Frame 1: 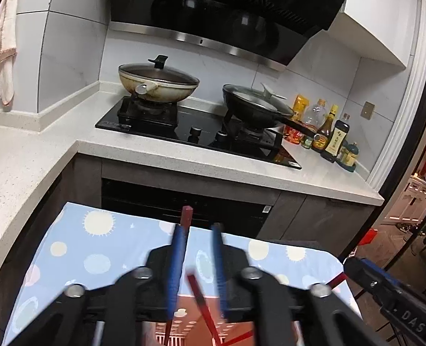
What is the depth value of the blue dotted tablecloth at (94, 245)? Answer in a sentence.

In this image, the depth of the blue dotted tablecloth at (94, 245) is roughly 35.5 cm.

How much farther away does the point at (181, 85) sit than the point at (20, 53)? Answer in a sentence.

From the viewpoint, the point at (181, 85) is farther than the point at (20, 53) by approximately 35.1 cm.

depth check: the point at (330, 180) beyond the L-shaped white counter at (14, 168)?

Yes

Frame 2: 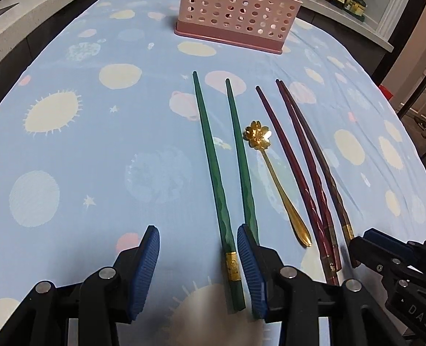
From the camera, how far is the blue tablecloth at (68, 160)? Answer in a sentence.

The camera is separated from the blue tablecloth at (68, 160) by 15.3 cm.

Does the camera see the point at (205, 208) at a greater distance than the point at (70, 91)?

No

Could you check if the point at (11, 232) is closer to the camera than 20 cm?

Yes

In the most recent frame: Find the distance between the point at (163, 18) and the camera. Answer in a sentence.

The distance between the lens and the point at (163, 18) is 32.5 cm.

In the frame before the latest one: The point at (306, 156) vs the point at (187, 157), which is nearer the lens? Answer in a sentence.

Depth-wise, of the point at (306, 156) and the point at (187, 157), the nearer is the point at (187, 157).

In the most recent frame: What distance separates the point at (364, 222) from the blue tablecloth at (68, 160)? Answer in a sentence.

The vector from the point at (364, 222) to the blue tablecloth at (68, 160) has a length of 27.3 cm.

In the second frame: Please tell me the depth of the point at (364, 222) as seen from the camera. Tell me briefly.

The depth of the point at (364, 222) is 18.4 cm.

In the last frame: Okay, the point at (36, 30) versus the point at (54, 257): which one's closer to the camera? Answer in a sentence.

Between the point at (36, 30) and the point at (54, 257), the lens is nearest to the point at (54, 257).

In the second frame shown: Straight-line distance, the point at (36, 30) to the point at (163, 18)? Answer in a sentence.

The estimated distance from the point at (163, 18) to the point at (36, 30) is 23.8 cm.

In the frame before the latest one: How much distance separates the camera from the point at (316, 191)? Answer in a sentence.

Along the camera's viewing axis, the point at (316, 191) is 76.2 cm out.

